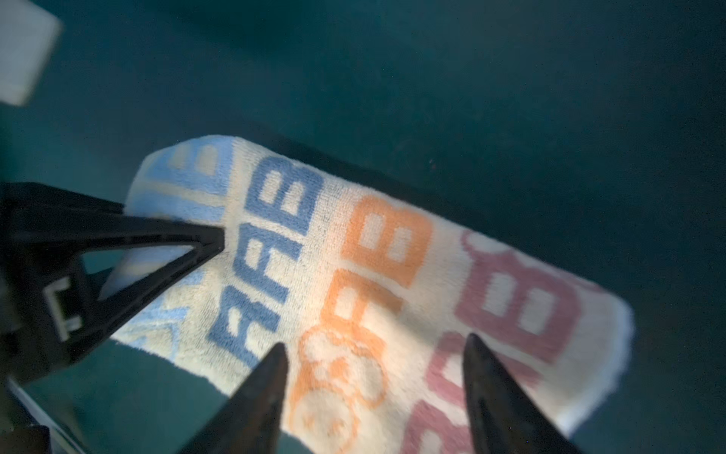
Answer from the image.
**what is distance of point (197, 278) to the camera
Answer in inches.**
Measured from the camera, point (197, 278) is 5.7in away.

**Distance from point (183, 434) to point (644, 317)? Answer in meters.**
The straight-line distance between point (644, 317) and point (183, 434) is 0.286m.

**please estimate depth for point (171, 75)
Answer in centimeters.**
Measured from the camera, point (171, 75) is 18.0cm away.

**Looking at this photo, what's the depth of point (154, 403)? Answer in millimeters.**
From where the picture was taken, point (154, 403) is about 190mm away.

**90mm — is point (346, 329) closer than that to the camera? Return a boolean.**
false

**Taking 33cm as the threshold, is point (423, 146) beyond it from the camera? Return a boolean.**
false

